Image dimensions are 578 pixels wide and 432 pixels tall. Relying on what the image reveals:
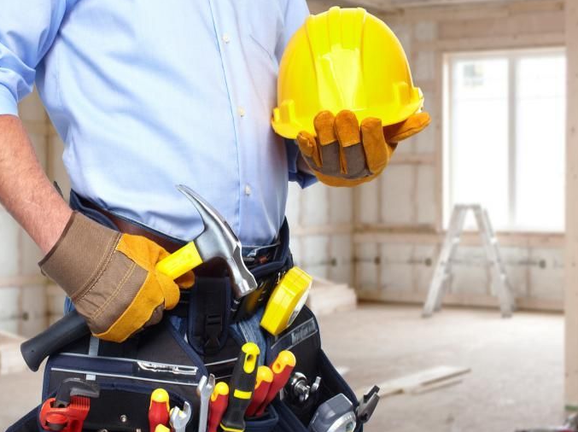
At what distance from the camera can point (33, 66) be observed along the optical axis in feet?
4.28

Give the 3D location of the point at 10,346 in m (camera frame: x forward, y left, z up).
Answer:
(6.50, 2.03, -0.95)

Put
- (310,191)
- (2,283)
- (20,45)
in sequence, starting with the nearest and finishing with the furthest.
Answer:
(20,45) < (2,283) < (310,191)

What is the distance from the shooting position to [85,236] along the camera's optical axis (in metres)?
1.21

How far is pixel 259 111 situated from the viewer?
1.50 meters

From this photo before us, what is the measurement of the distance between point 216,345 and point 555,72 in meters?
8.69

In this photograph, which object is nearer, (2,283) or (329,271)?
(2,283)

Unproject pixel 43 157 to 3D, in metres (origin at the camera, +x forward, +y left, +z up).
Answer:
(7.38, 2.03, 0.48)

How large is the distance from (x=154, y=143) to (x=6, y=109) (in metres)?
0.22

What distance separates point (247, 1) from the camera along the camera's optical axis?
1481 millimetres

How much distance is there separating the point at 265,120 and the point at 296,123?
0.22 ft

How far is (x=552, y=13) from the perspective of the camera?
9180 mm

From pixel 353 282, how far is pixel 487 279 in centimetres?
167

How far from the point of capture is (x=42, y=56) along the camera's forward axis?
4.37 feet

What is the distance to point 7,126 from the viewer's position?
1.22 m

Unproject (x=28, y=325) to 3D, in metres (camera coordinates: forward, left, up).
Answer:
(7.37, 2.15, -0.91)

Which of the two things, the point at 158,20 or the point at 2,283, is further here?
the point at 2,283

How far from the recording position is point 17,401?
217 inches

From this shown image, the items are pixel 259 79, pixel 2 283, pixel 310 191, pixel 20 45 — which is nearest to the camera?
pixel 20 45

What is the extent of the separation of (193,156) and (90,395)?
385 millimetres

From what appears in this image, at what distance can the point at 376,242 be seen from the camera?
1041 centimetres

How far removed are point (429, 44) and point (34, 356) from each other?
9.03 m

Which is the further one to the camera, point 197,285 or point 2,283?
point 2,283
